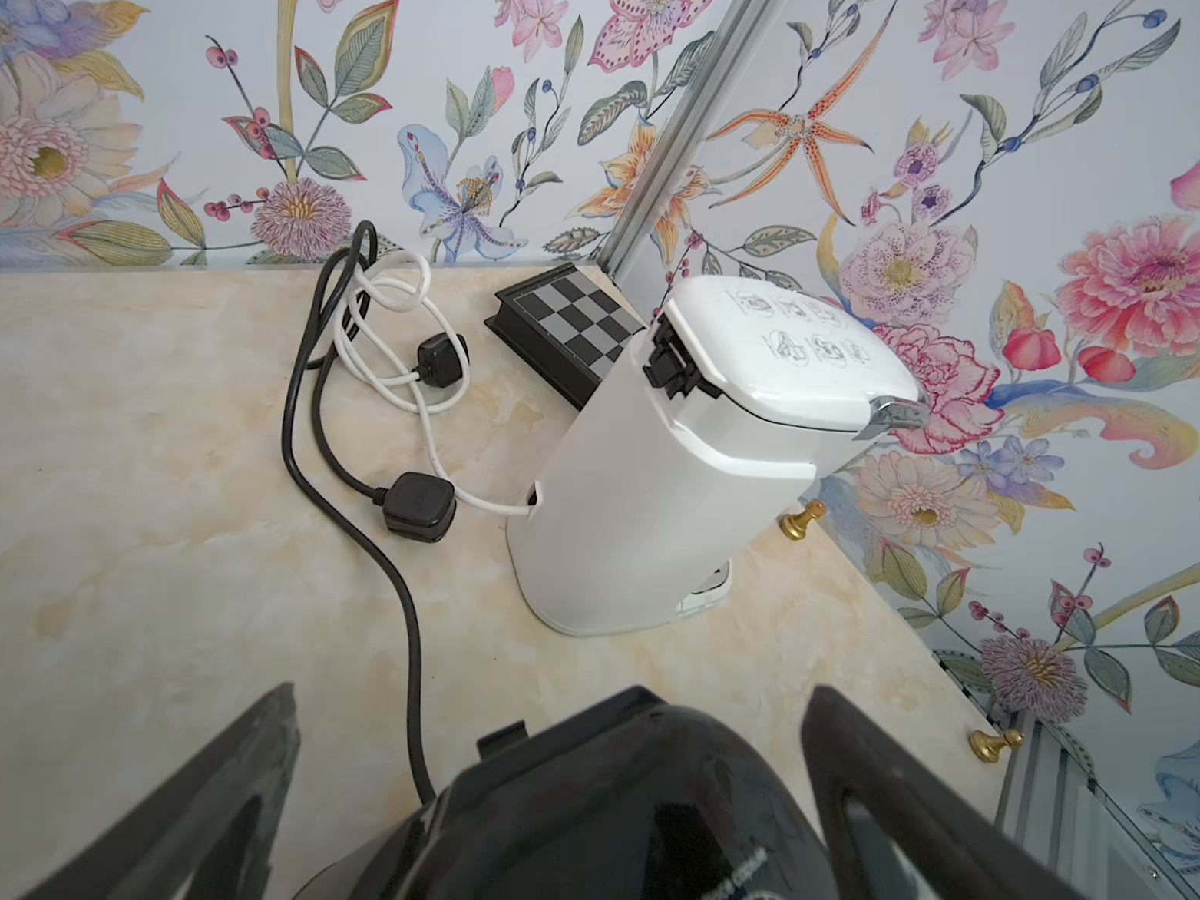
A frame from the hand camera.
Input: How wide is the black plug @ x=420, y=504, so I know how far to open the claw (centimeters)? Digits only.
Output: 4.9
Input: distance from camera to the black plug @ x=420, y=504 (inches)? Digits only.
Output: 13.7
